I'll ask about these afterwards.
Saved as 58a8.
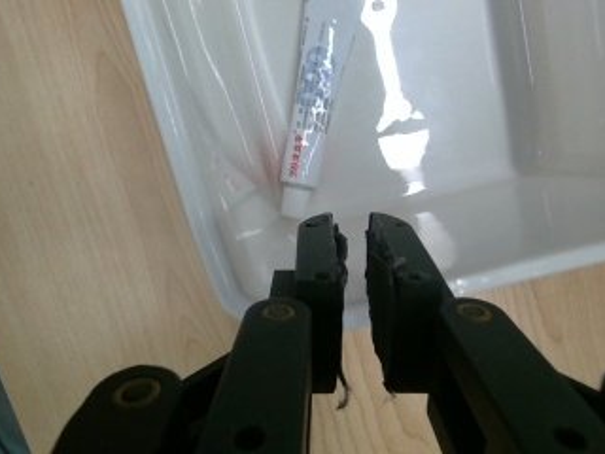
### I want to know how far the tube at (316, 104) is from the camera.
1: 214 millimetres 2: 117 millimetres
1

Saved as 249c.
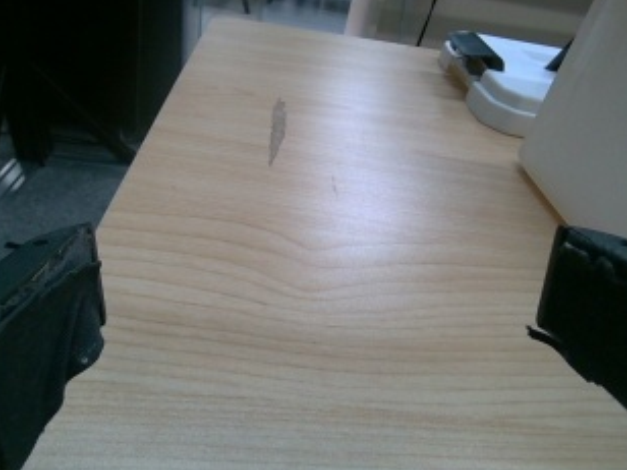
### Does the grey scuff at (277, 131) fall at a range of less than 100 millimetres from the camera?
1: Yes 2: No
2

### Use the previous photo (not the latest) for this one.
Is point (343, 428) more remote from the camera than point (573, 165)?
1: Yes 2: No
1

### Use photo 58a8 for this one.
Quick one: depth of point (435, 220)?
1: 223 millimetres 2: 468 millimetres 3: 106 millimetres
1

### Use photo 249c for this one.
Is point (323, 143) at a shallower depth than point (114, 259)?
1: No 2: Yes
1

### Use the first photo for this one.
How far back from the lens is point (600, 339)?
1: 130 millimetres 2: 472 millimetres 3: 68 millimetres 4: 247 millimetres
4

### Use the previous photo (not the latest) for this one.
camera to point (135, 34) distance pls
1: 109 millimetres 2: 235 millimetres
1

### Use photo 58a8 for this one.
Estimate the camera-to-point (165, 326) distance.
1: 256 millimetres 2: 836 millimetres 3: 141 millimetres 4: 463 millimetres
1

